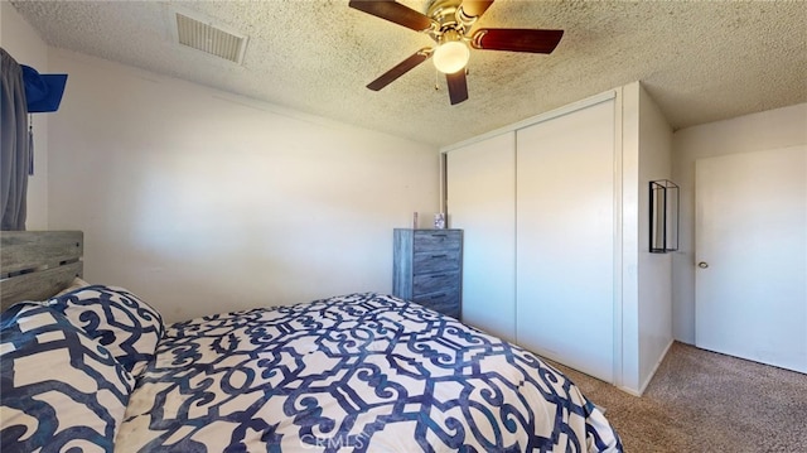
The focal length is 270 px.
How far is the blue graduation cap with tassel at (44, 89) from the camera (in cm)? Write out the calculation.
Edge pixels: (30, 66), (30, 113)
Actual span ~ 23.0 cm
Span in the image = 113 - 66 = 47 px
Distance = focal length * actual span / span in the image = 270 * 23.0 / 47 = 132.1 cm
